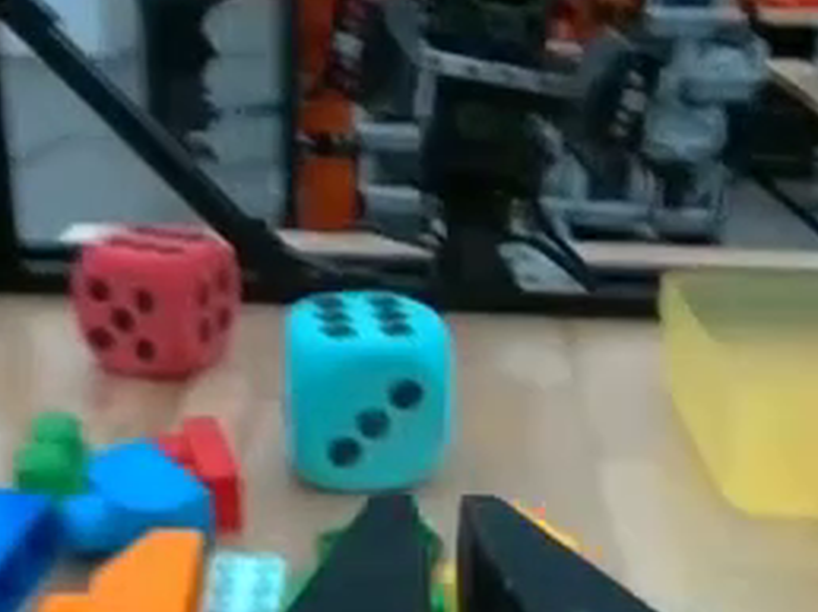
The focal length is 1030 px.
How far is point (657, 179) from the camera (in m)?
2.285
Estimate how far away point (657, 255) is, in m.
0.866
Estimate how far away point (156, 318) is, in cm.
62.1
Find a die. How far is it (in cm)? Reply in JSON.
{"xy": [366, 337], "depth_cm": 50.0}
